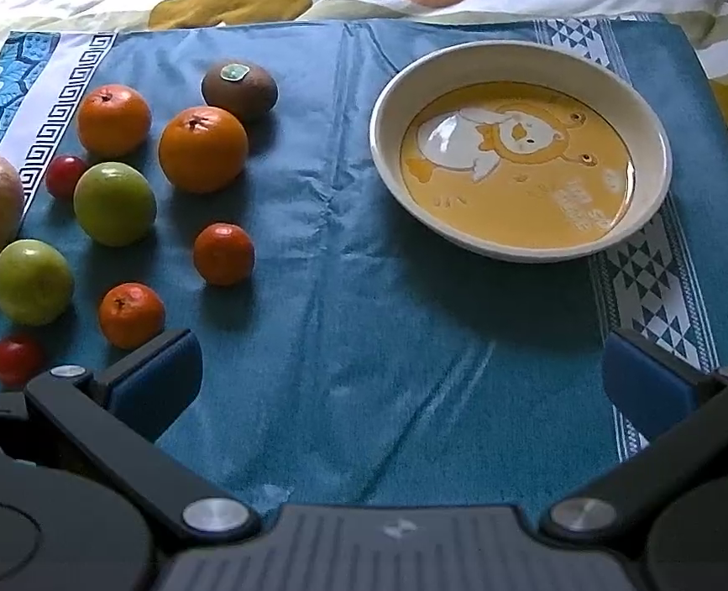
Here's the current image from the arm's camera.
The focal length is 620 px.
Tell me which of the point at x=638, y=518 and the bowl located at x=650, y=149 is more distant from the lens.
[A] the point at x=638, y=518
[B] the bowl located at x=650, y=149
[B] the bowl located at x=650, y=149
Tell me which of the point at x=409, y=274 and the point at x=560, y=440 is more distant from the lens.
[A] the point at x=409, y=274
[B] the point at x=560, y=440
[A] the point at x=409, y=274
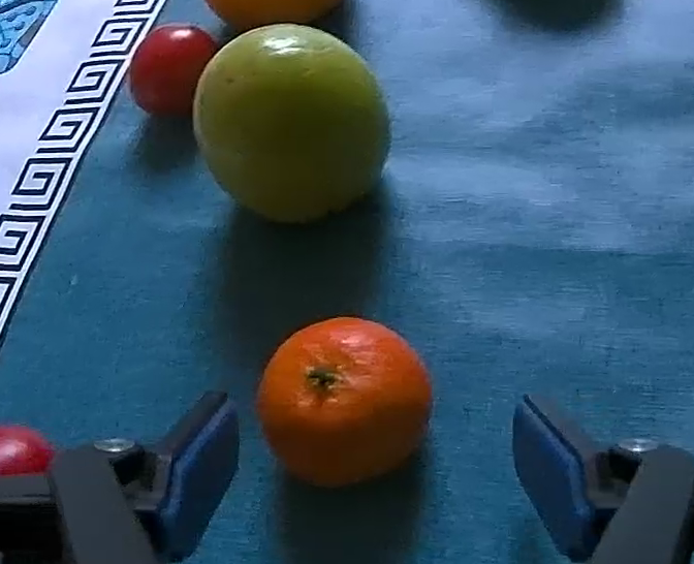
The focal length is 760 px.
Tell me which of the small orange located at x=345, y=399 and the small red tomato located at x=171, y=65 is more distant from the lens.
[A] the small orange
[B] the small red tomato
[B] the small red tomato
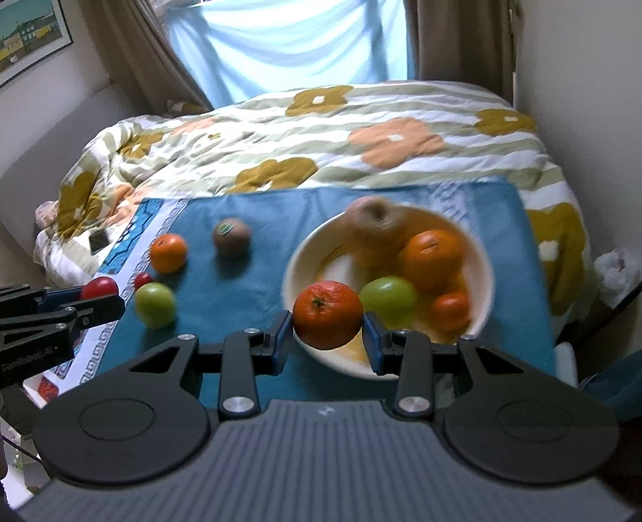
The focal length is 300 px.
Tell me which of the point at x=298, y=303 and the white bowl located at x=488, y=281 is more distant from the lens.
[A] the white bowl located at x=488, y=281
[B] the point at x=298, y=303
[A] the white bowl located at x=488, y=281
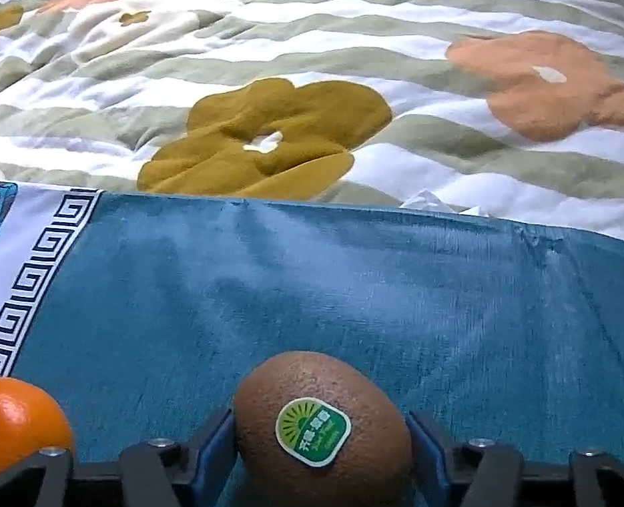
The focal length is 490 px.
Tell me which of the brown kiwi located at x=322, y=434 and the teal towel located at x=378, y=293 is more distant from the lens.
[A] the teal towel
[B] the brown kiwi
[A] the teal towel
